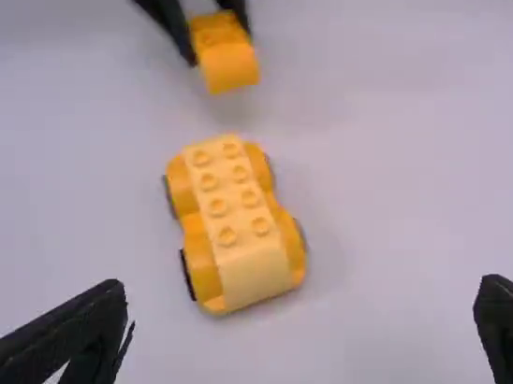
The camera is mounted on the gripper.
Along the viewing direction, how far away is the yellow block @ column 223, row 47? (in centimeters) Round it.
About 21 centimeters.
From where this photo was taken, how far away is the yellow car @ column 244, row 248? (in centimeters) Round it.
It's roughly 17 centimeters from the lens.
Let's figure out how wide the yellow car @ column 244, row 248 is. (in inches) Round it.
Somewhere near 2 inches.
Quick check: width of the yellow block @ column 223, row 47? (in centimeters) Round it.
Close to 3 centimeters.
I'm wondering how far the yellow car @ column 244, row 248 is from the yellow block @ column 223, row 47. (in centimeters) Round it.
Best guess: 12 centimeters.
